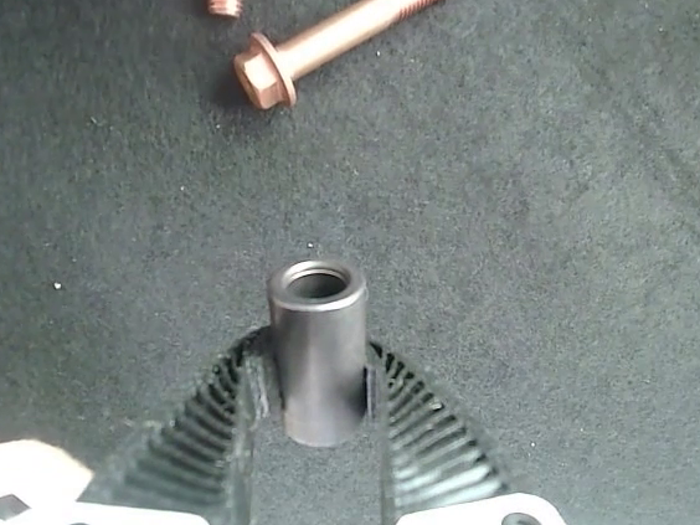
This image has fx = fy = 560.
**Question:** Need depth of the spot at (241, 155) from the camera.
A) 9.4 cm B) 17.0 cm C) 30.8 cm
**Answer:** B

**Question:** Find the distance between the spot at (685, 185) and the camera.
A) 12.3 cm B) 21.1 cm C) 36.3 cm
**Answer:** B

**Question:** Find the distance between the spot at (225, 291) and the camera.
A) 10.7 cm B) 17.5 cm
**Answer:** B

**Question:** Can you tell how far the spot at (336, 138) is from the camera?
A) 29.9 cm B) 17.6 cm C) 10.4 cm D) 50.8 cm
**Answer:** B

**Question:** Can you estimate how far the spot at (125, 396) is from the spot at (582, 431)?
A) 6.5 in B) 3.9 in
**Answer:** A

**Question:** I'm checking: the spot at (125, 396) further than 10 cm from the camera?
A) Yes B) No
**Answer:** A

